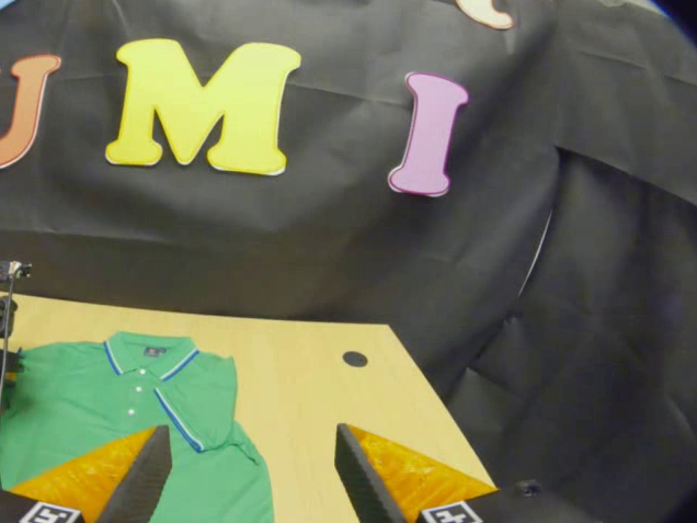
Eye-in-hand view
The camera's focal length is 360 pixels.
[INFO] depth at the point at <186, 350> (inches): 23.5
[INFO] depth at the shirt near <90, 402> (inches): 15.1
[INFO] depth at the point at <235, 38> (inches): 21.8
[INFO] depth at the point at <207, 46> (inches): 21.3
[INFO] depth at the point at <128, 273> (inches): 25.5
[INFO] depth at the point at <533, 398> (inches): 33.0
